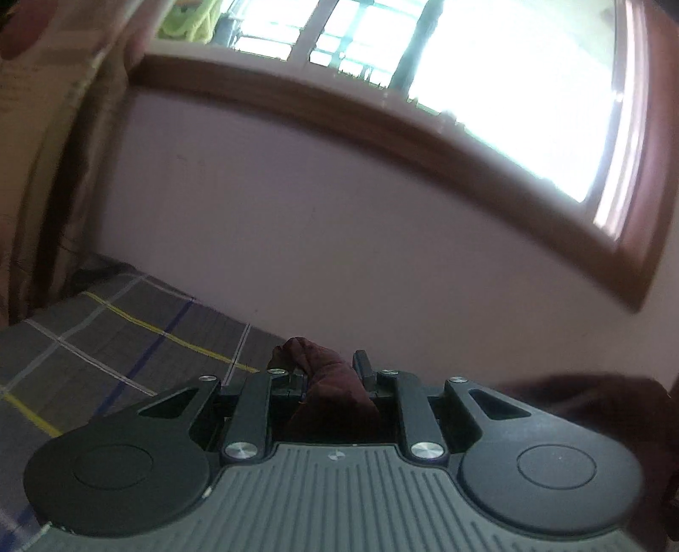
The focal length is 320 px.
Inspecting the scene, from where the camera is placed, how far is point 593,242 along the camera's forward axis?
0.43m

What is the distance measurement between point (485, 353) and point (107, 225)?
0.72 metres

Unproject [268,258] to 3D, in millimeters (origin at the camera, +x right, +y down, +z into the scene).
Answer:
(-102, -34, 491)

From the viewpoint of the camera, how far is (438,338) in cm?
51.5

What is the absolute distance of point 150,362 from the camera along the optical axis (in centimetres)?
33.0

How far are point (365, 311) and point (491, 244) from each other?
23.2cm

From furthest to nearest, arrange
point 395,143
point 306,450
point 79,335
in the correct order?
point 395,143
point 79,335
point 306,450

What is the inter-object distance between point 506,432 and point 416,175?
1.437 feet

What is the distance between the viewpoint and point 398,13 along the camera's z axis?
0.45m

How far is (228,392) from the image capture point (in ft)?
0.29

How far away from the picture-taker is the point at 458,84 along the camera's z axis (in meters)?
0.47

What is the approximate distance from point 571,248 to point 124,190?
0.79 meters

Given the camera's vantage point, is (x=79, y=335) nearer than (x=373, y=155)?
Yes

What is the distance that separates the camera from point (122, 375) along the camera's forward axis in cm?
29.0

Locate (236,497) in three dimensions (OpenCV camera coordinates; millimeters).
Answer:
(-17, 39, 45)

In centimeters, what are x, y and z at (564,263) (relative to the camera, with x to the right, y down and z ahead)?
(40.7, -3.0, 45.3)

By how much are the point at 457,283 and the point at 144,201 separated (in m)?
0.54

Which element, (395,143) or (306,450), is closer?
(306,450)

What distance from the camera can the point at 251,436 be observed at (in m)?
0.07

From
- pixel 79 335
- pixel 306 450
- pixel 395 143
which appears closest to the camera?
pixel 306 450

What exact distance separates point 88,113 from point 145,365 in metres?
0.38

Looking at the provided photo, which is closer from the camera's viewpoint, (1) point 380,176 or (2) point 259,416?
(2) point 259,416

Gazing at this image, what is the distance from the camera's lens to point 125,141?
421mm
